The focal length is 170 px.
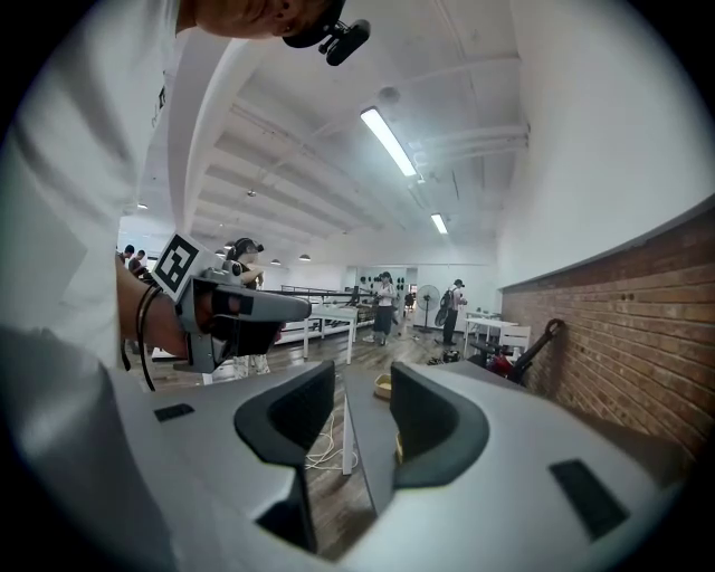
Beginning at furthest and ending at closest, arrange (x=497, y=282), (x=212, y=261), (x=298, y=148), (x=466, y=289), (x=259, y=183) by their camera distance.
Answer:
1. (x=466, y=289)
2. (x=497, y=282)
3. (x=259, y=183)
4. (x=298, y=148)
5. (x=212, y=261)

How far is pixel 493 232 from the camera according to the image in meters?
4.171

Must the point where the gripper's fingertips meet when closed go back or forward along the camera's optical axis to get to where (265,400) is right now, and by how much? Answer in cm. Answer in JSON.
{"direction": "back", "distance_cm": 5.5}

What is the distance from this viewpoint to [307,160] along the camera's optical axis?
270.6 centimetres

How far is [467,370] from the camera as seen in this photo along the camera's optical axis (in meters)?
0.801

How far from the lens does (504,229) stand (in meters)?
2.894

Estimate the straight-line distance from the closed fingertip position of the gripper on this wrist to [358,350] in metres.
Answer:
3.294

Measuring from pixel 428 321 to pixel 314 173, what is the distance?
5.129 metres

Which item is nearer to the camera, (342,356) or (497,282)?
(342,356)

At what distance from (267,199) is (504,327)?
571.2 centimetres

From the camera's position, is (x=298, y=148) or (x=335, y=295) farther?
(x=335, y=295)

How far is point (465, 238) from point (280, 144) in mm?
5266

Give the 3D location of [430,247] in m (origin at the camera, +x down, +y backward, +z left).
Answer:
(-1.128, -5.285, -2.214)

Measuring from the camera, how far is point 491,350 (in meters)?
1.204

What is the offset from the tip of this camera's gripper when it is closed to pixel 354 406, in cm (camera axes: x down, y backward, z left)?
(39.8, -41.5, 2.7)

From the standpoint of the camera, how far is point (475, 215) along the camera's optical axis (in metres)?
3.502

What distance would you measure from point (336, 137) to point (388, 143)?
3.454 ft

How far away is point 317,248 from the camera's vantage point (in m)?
5.893

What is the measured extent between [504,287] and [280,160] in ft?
17.178

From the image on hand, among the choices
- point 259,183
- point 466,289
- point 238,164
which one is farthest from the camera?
point 466,289

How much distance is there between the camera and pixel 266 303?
16.5 cm

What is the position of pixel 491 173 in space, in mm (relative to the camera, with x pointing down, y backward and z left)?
(-1726, -2015, -2032)

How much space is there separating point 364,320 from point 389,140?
4493 millimetres

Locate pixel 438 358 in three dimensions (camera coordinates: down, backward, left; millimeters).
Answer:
(1448, -2845, -1405)

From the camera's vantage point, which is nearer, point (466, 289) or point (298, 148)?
point (298, 148)

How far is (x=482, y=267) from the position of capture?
4.332 metres

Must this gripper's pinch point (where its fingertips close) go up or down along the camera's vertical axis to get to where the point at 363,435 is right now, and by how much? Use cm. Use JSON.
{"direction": "down", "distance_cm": 39.0}
